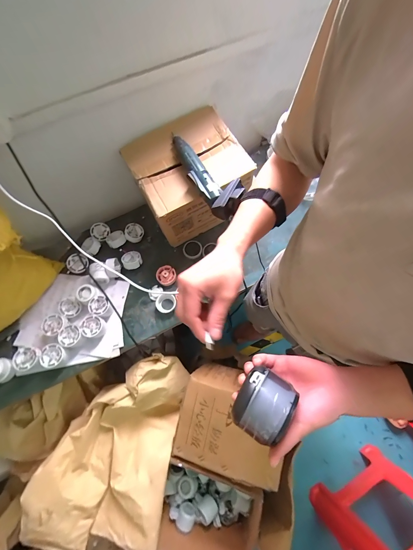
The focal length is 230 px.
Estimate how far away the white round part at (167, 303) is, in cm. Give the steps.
Edge pixels: (155, 303), (176, 303)
True span ~ 5.9 cm
Apparent span = 176 - 155 = 21 px
Depth = focal length * true span / apparent span = 230 * 5.9 / 21 = 64.6 cm
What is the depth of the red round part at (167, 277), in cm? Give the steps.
Edge pixels: (166, 265), (166, 287)
True span ~ 6.3 cm
Apparent span = 287 - 265 = 22 px
Depth = focal length * true span / apparent span = 230 * 6.3 / 22 = 65.9 cm
